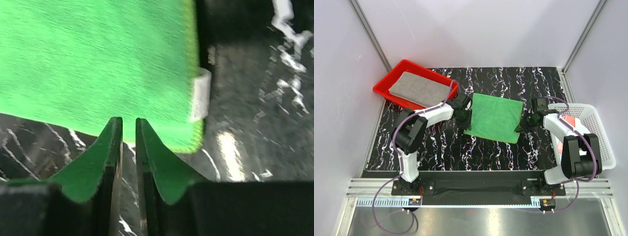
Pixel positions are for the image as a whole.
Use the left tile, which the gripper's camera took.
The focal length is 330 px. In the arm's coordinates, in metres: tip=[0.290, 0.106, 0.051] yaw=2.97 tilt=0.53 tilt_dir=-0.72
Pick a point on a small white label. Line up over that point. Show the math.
Small white label: pixel (199, 93)
Where the gripper would land: (159, 83)
Gap right in the picture ~ 0.021 m
Gap up in the picture ~ 0.000 m
Picture right, in the arm's axes = (cos(yaw), sin(yaw)) = (cos(2.97), sin(2.97)) = (-0.985, 0.171)
Picture up, in the arm's axes = (-sin(yaw), cos(yaw)) = (-0.171, -0.985)
Move = gap right * picture right + gap up * picture up = 0.021 * (-0.985, 0.171) + 0.000 * (-0.171, -0.985) = (-0.021, 0.004) m
New position = tip + move = (0.290, 0.106) + (-0.021, 0.004) = (0.269, 0.110) m
Distance to move = sqrt((-0.021)**2 + 0.004**2) = 0.021 m
Already lined up (within 0.02 m)? 0.021 >= 0.02, so no
